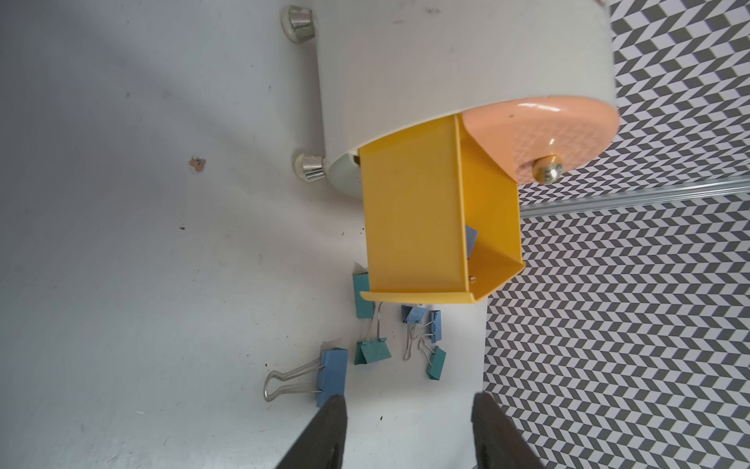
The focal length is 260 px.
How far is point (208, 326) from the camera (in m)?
0.193
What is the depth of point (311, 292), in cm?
27.2
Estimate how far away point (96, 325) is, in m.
0.147
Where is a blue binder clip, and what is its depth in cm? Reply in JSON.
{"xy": [332, 362], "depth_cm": 27.3}
